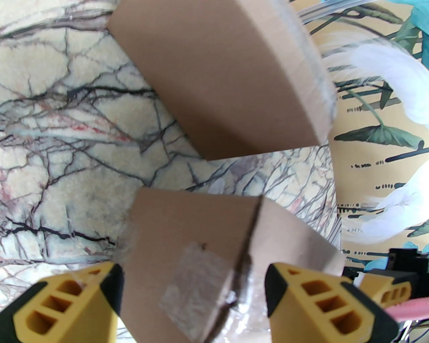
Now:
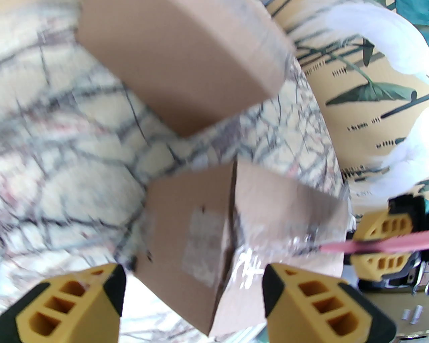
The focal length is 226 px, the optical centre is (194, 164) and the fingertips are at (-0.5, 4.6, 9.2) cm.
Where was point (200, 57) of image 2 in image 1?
[256, 86]
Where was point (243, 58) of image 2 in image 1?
[302, 98]
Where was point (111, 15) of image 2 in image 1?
[161, 11]
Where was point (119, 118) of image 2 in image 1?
[142, 128]
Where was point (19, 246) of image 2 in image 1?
[12, 253]
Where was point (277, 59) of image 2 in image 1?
[326, 103]
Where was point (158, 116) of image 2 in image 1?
[184, 132]
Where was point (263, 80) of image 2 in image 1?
[315, 126]
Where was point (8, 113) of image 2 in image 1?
[18, 100]
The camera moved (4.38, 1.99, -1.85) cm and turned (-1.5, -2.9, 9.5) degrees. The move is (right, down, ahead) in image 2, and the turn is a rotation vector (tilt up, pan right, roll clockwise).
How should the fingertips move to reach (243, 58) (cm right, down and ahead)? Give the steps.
In image 1: (302, 98)
Lens distortion: too large to triangulate
Estimated depth ≈ 17.4 cm
Right of the camera ≈ 4.2 cm
Down from the camera ≈ -9.1 cm
From the fingertips = (right, down, depth) − fingertips = (4.2, -9.1, 17.4) − (-0.5, 4.6, 9.2) = (4.7, -13.7, 8.2) cm
Between the fingers? no
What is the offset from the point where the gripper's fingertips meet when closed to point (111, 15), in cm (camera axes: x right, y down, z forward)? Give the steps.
In image 1: (161, 11)
Lens distortion: too large to triangulate
Estimated depth ≈ 18.6 cm
Right of the camera ≈ -9.0 cm
Down from the camera ≈ -16.1 cm
From the fingertips = (right, down, depth) − fingertips = (-9.0, -16.1, 18.6) − (-0.5, 4.6, 9.2) = (-8.5, -20.7, 9.4) cm
Between the fingers? no
